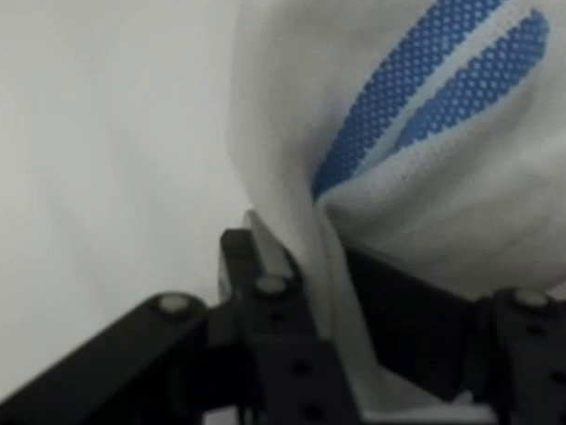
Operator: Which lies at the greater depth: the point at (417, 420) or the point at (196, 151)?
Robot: The point at (196, 151)
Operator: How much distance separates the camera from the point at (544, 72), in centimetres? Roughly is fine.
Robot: 15cm
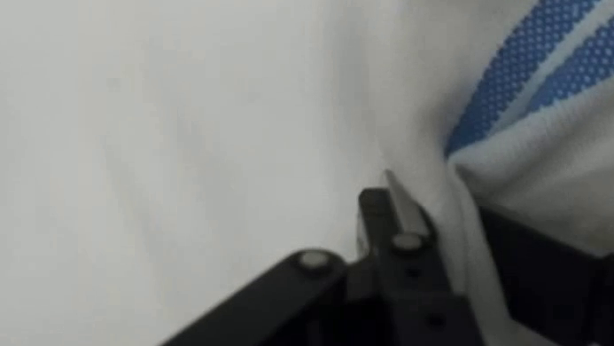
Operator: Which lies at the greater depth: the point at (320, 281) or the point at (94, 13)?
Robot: The point at (94, 13)
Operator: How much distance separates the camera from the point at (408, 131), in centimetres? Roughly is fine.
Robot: 15cm
